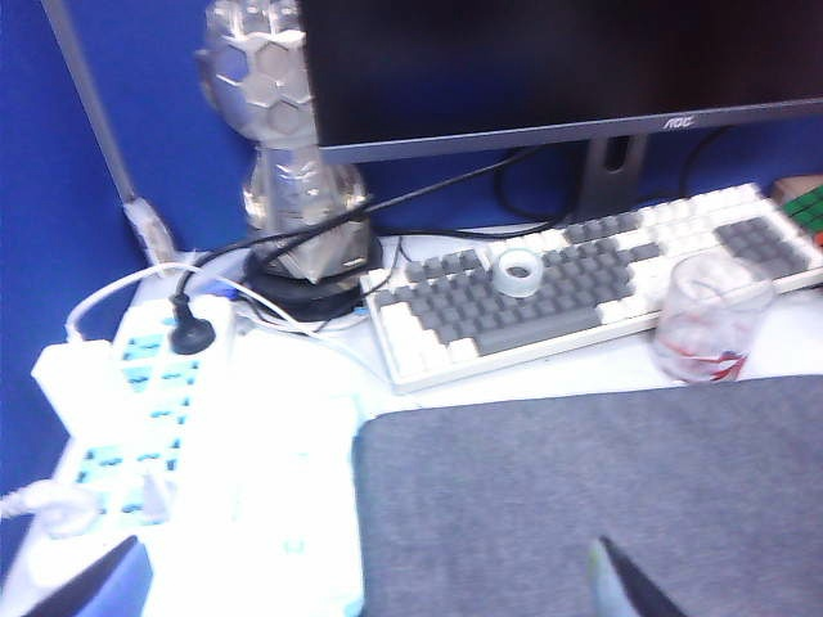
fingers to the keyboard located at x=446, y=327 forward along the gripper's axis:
38.3 centimetres
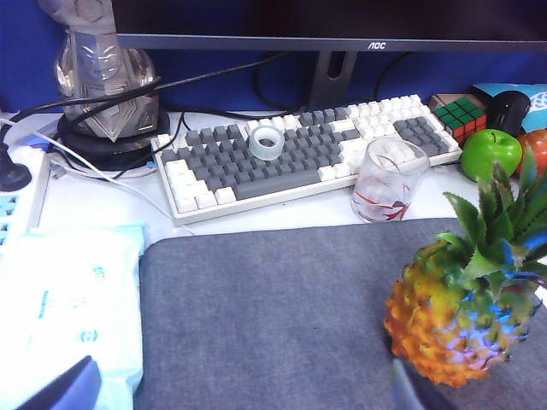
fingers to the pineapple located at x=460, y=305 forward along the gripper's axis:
14.8 centimetres
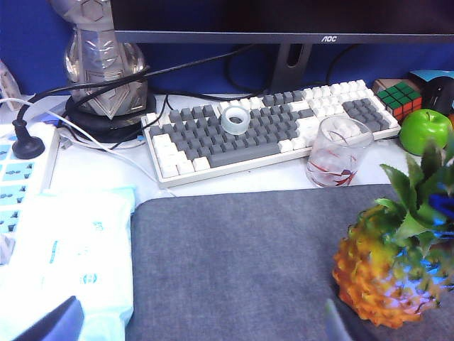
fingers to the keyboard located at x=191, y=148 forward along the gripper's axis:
38.0 centimetres
